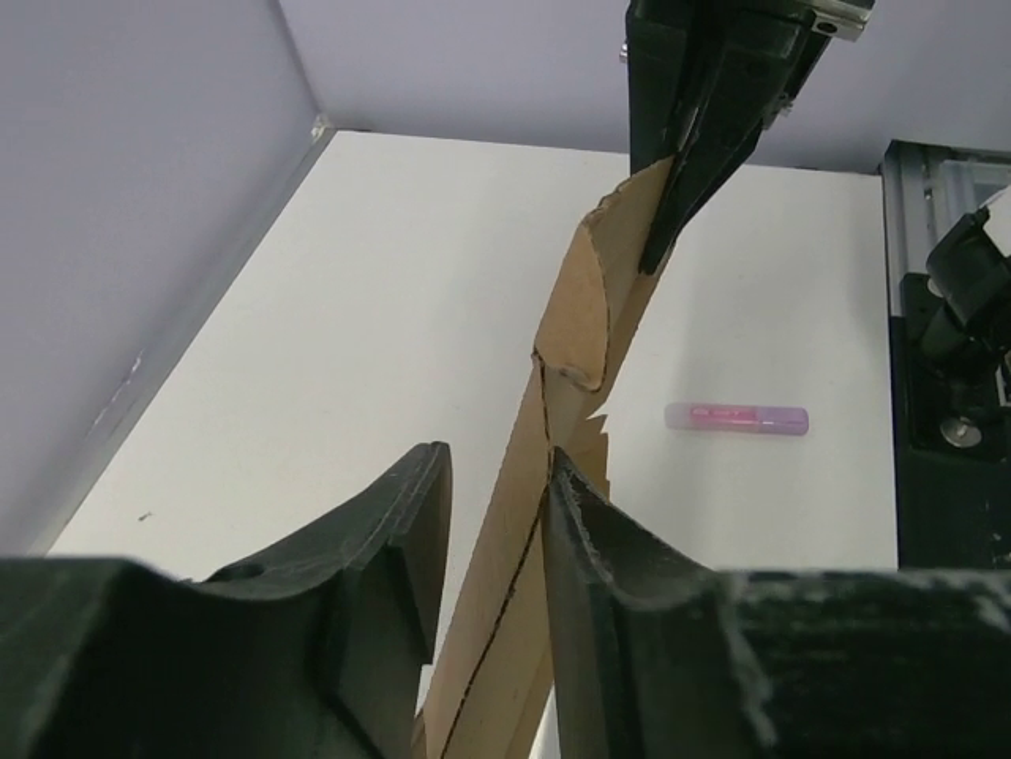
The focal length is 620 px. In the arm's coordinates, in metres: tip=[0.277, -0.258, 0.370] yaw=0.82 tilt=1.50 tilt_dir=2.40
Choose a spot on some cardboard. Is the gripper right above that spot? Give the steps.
Cardboard: pixel (577, 356)
Going straight down, the gripper lands at: (565, 693)
Error right in the picture ≈ 0.022 m
Error up in the picture ≈ 0.011 m
Picture right, in the arm's axes = (cos(yaw), sin(yaw)) = (cos(0.82), sin(0.82)) = (0.682, 0.731)
Picture up, in the arm's axes = (-sin(yaw), cos(yaw)) = (-0.731, 0.682)
Move = error right * picture right + error up * picture up = 0.022 * (0.682, 0.731) + 0.011 * (-0.731, 0.682) = (0.007, 0.024) m
New position = tip + move = (0.277, -0.258) + (0.007, 0.024) = (0.284, -0.234) m
Length of the move = sqrt(0.007^2 + 0.024^2) = 0.025 m
Lined up (within 0.02 m)? 0.025 >= 0.02, so no
